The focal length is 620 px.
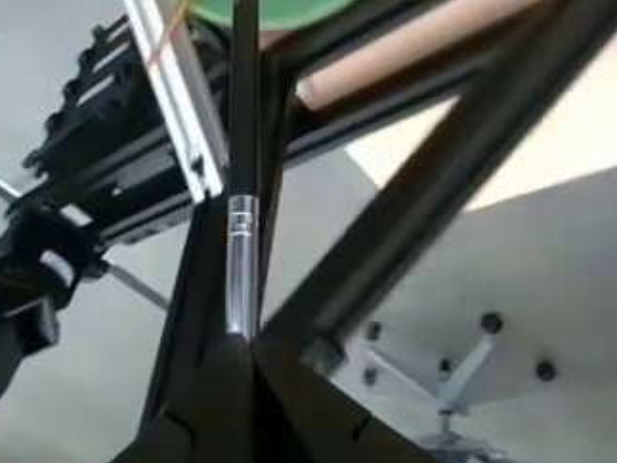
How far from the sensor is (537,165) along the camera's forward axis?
0.424 meters

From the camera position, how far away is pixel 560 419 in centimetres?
267.1

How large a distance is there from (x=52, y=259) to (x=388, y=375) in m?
1.992

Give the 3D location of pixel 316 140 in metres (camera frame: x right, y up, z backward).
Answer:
(0.003, 0.056, -0.393)

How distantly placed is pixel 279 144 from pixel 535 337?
2.033m

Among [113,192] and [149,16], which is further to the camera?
[113,192]

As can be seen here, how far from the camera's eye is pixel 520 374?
2405mm

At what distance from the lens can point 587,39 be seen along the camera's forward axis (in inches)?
9.21

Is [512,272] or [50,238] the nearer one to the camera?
[50,238]

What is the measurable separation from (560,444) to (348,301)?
2966 millimetres

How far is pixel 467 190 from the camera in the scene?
232mm

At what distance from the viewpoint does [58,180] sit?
1.535 feet

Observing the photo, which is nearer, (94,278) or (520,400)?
(94,278)

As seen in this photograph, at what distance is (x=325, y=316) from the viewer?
226 millimetres

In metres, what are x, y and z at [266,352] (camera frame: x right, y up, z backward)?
(-0.007, -0.019, -0.097)

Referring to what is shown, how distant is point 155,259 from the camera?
217.4 centimetres

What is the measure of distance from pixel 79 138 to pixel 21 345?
0.167 metres
